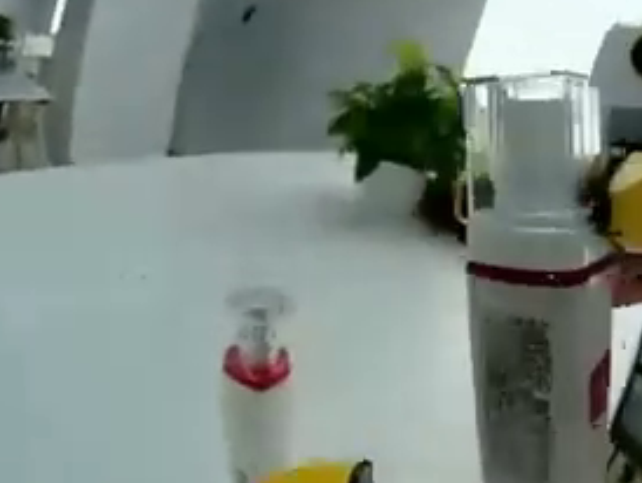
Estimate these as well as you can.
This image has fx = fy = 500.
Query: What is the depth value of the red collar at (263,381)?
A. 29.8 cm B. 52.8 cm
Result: A. 29.8 cm
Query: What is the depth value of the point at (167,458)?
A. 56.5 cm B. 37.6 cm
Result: B. 37.6 cm
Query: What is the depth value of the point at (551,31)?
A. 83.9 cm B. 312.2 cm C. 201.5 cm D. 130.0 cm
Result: C. 201.5 cm
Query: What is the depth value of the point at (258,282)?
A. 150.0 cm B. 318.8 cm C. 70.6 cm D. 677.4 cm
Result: C. 70.6 cm
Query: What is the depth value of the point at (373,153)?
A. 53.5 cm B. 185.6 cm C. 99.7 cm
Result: C. 99.7 cm
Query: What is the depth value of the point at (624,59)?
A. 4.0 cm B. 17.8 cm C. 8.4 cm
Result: B. 17.8 cm
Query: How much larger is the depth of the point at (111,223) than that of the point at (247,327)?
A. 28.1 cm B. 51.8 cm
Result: B. 51.8 cm
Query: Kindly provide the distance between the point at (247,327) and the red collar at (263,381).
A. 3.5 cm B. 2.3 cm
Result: A. 3.5 cm
